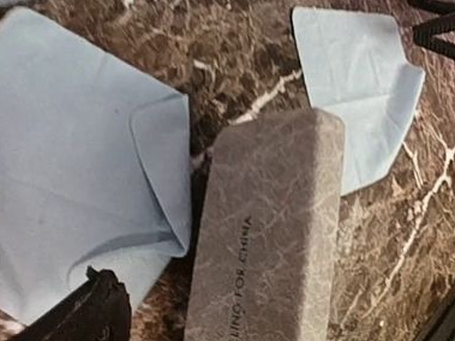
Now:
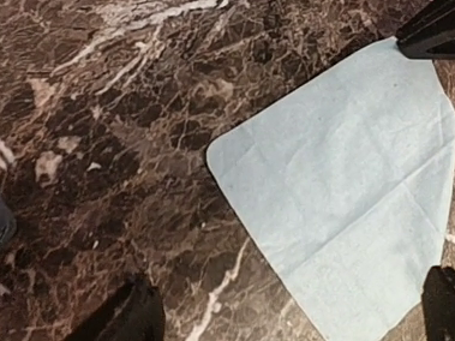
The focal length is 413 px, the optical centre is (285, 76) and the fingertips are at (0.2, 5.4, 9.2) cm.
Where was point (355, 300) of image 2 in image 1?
[347, 151]
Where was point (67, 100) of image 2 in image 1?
out of view
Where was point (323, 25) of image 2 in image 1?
out of view
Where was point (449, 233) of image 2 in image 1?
[404, 141]
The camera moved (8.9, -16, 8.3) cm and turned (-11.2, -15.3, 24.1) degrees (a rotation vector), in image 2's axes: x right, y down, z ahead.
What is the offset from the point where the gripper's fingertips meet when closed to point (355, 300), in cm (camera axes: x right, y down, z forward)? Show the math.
In image 1: (347, 151)
Lens distortion: too large to triangulate
Estimated depth ~ 18.5 cm
Right of the camera ~ 3.5 cm
Down from the camera ~ 11.3 cm
From the fingertips = (right, down, depth) - fingertips = (3.5, 11.3, 18.5) - (0.2, 5.4, 9.2) = (3.3, 5.9, 9.3) cm
Between the fingers? no
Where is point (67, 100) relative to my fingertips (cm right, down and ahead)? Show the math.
In image 1: out of view, so can't triangulate
Estimated depth ~ 17.5 cm
Right of the camera ~ -10.2 cm
Down from the camera ~ 1.1 cm
From the fingertips = (right, down, depth) - fingertips = (-10.2, 1.1, 17.5) - (0.2, 5.4, 9.2) = (-10.4, -4.3, 8.3) cm
Between the fingers? no
